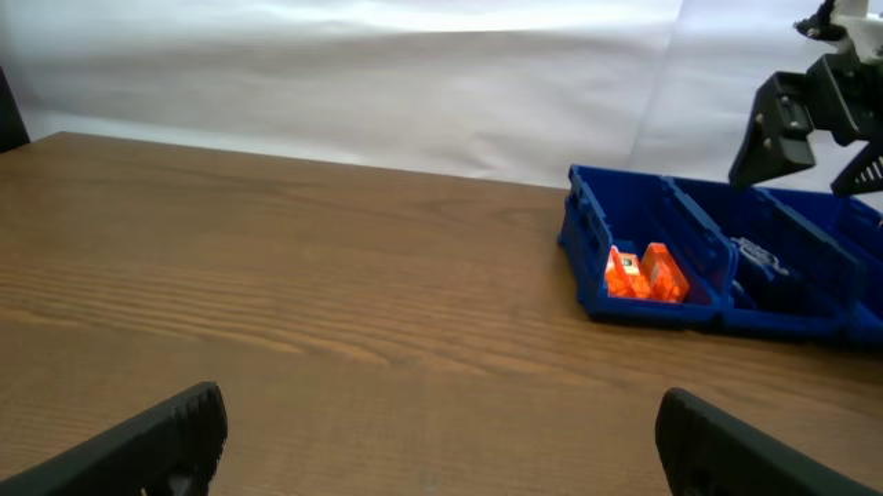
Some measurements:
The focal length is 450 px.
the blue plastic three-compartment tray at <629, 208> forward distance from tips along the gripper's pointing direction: 15.0 inches
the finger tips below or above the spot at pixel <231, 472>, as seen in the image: above
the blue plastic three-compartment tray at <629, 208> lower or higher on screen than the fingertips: higher
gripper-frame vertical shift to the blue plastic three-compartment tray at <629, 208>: 3.9 inches down
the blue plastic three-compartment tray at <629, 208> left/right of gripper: right
